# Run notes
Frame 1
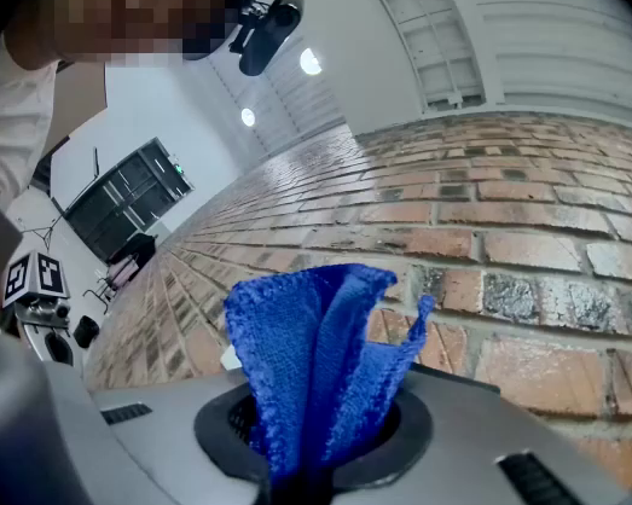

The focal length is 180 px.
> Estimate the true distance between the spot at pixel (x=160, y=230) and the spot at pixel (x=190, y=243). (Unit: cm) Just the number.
370.9
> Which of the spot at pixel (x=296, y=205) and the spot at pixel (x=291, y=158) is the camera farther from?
spot at pixel (x=291, y=158)
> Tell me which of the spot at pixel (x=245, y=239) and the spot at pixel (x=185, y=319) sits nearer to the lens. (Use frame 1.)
spot at pixel (x=185, y=319)
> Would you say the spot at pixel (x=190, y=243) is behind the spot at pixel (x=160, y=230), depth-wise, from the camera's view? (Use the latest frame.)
No
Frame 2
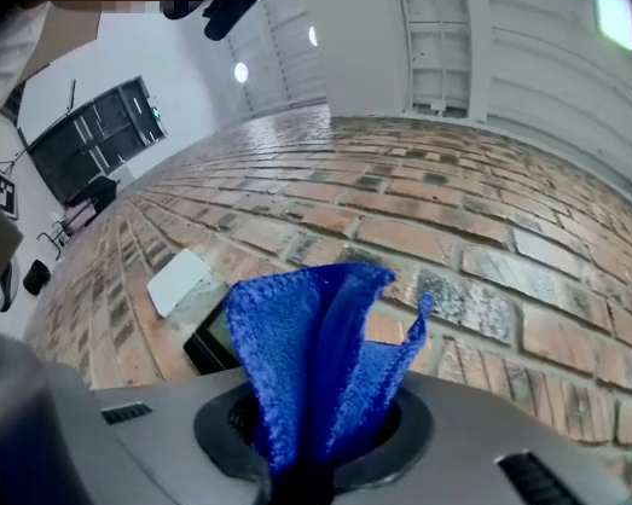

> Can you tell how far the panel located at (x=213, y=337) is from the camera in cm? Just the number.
14.3
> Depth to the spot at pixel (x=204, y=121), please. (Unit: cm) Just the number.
359.2
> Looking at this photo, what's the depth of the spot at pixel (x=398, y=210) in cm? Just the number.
23.1
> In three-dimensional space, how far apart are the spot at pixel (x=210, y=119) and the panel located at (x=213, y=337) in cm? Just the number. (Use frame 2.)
542.7
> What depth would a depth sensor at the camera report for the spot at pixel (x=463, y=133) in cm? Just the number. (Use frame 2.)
47.5
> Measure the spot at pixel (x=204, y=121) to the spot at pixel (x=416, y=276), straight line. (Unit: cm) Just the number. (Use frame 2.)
545.2
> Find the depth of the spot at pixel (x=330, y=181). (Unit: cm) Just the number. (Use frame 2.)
32.8
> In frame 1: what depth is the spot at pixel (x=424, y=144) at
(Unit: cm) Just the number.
41.9
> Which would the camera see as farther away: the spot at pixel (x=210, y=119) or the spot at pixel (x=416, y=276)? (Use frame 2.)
spot at pixel (x=210, y=119)
